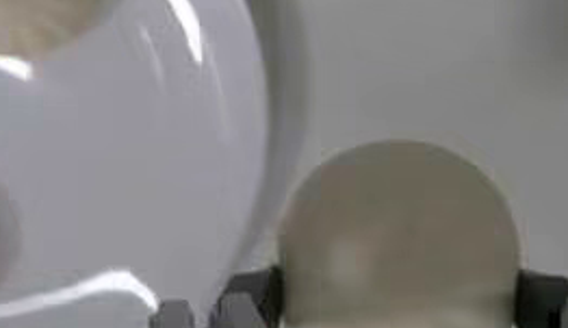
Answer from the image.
the baozi at (x=395, y=246) camera distance	22cm
pixel (x=237, y=153) depth from viewpoint	43cm
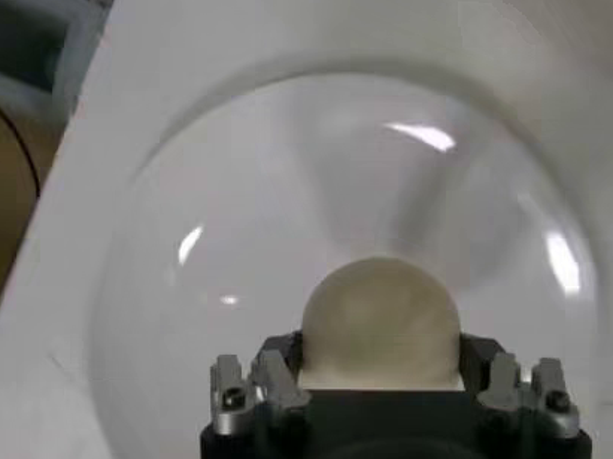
the plate at (x=172, y=252) camera distance	32cm
pixel (x=549, y=54) depth from viewpoint	30cm
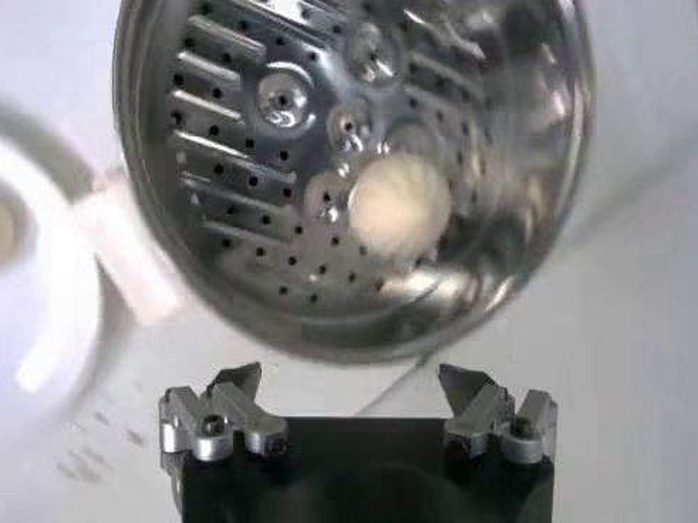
the shiny basket at (x=296, y=157) camera distance	33cm
pixel (x=512, y=51) depth from viewpoint	35cm
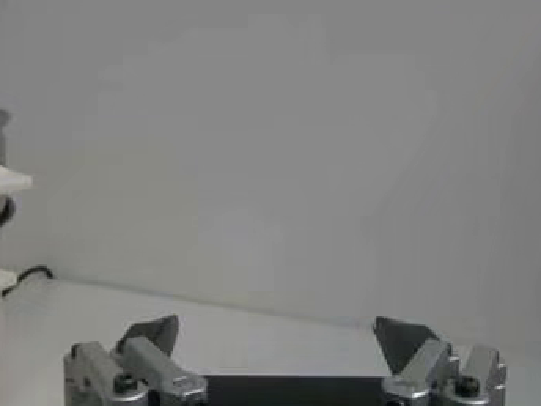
pixel (x=125, y=132) camera distance	59cm
pixel (x=505, y=331) depth from viewpoint	56cm
